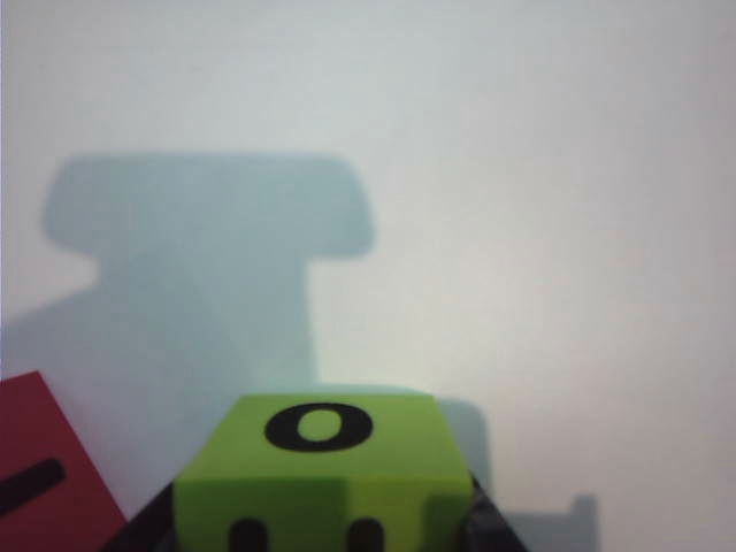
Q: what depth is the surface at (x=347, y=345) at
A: 13.6 centimeters
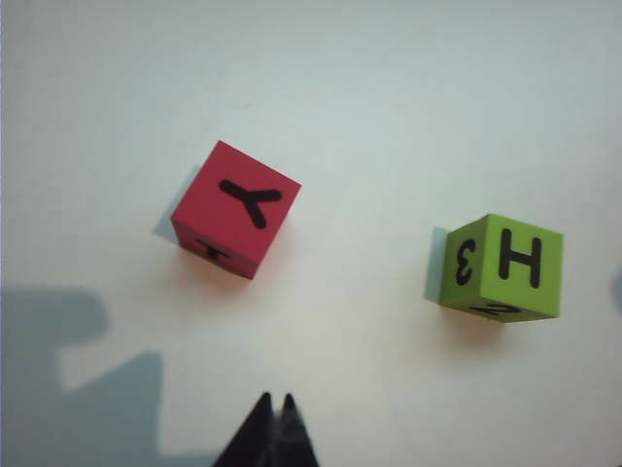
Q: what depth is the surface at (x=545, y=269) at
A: 25.8 centimeters
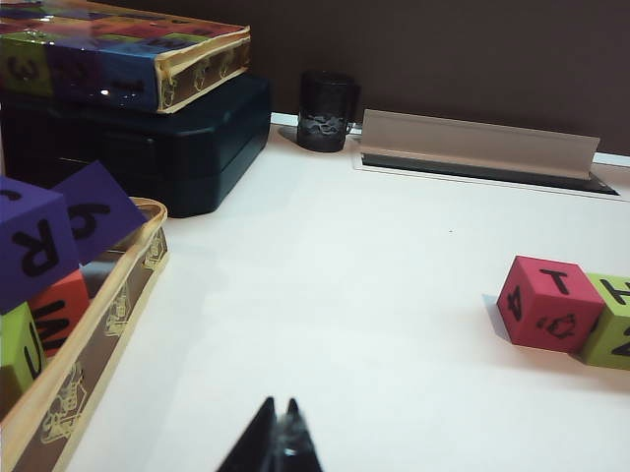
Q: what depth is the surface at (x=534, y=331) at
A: 33.5 centimeters
